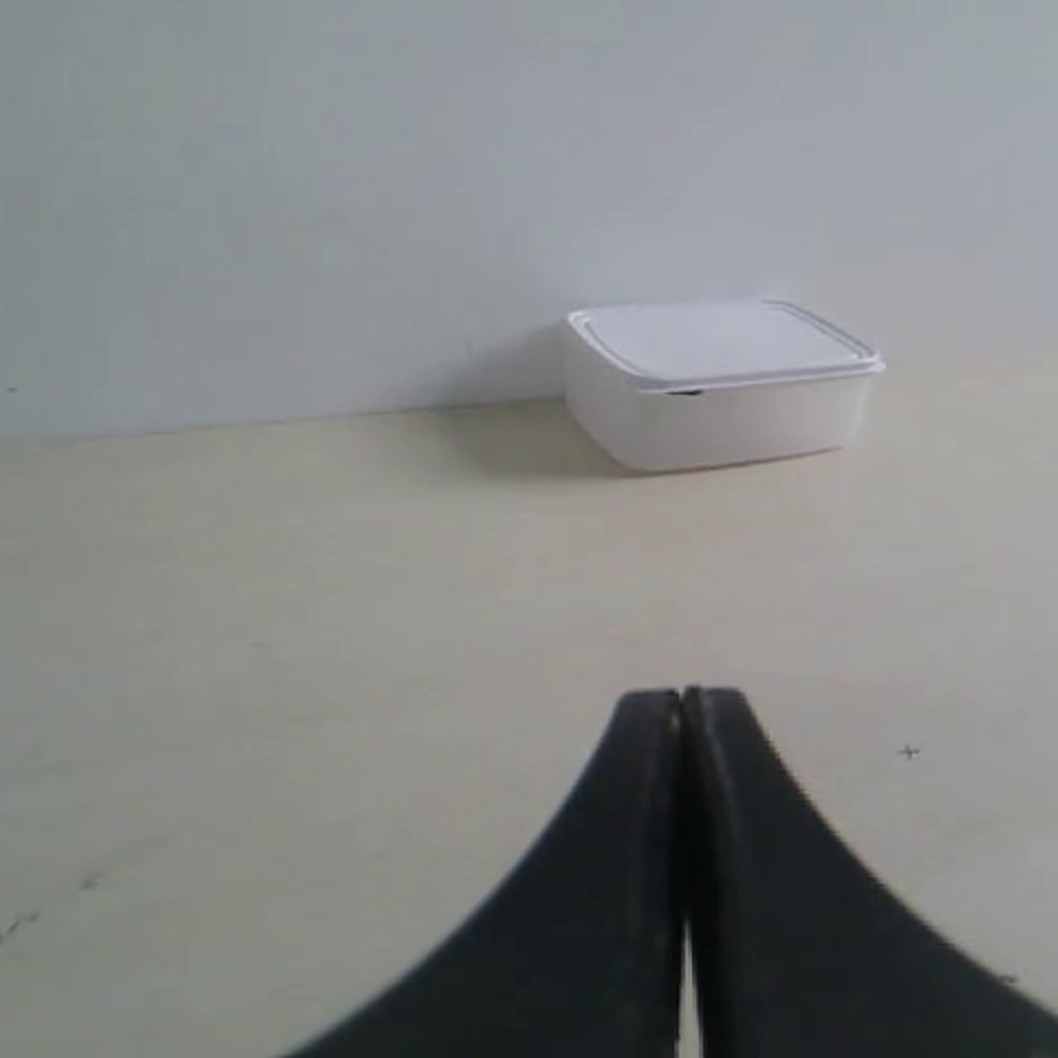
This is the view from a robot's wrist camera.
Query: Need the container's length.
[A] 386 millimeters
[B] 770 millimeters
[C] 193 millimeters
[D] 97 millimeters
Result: C
